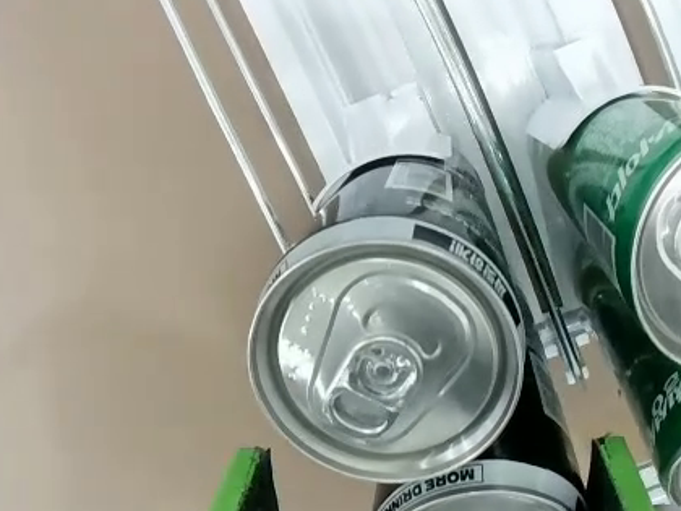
the spot at (93, 208) depth (from camera) (centimeters): 27.5
camera range to the spot at (60, 354) (centimeters): 31.0
the spot at (141, 451) farther than the spot at (276, 115) by (centimeters): 7.8
the spot at (292, 174) distance from viewpoint (centimeters): 25.4
the spot at (578, 395) observed depth (centimeters): 26.8
camera depth of the spot at (211, 133) (centimeters): 25.3
distance from the spot at (60, 354) to the spot at (141, 451) (centimeters): 7.5
